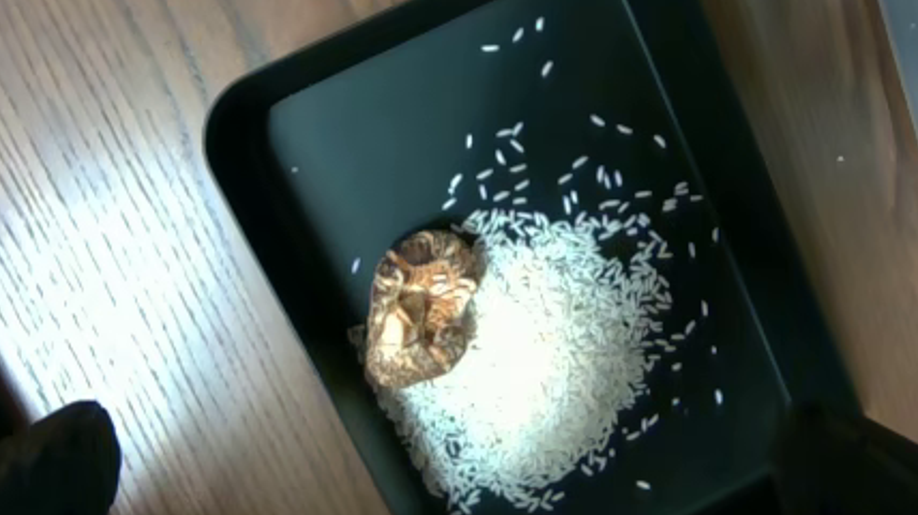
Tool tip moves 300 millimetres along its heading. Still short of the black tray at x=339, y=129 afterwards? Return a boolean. False
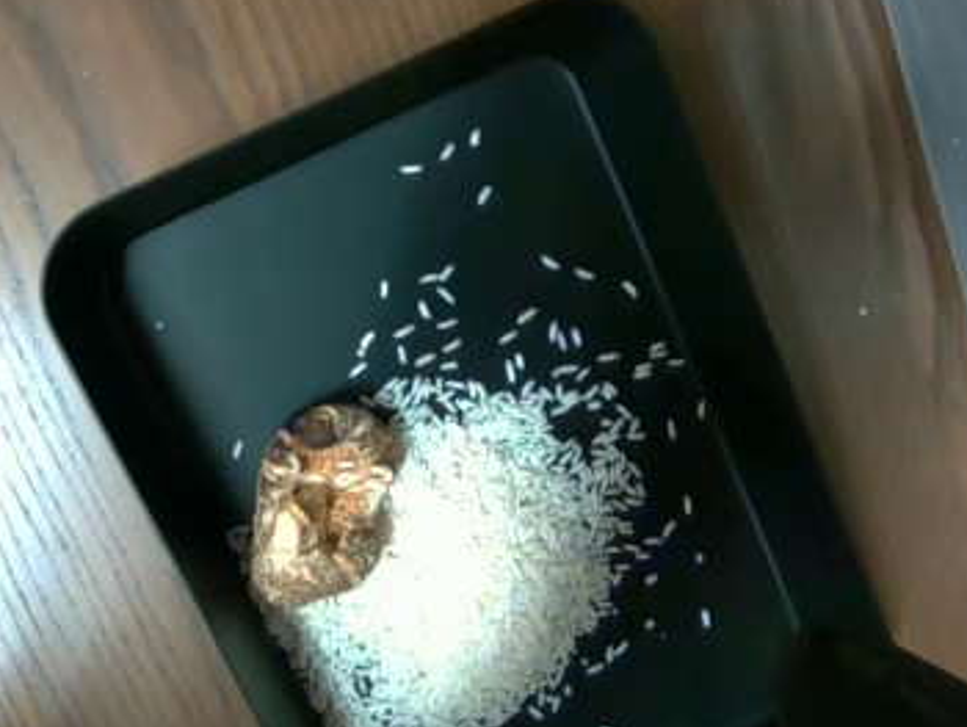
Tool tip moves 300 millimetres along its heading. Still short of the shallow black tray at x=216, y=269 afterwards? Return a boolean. False
